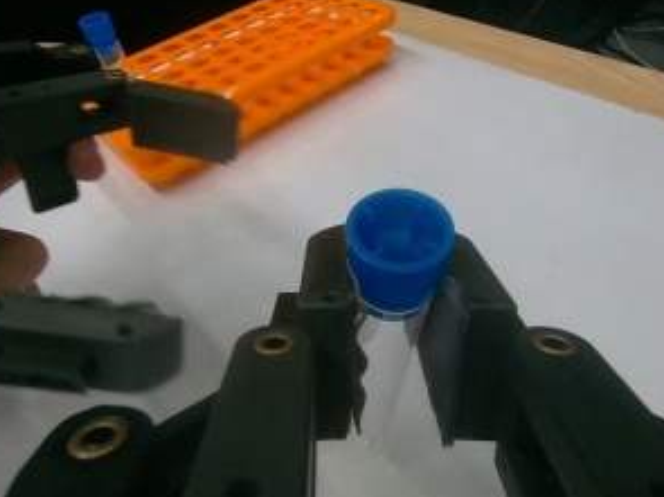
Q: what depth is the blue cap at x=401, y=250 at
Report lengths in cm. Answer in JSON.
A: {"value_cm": 9.2}
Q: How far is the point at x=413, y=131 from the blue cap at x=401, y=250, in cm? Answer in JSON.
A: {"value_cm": 27.8}
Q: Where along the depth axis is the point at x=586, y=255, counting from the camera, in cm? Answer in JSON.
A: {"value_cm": 25.6}
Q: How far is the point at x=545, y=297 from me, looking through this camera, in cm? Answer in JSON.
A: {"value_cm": 24.2}
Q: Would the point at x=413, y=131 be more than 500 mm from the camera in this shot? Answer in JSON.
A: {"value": false}
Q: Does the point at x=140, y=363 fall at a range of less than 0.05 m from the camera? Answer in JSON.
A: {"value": false}
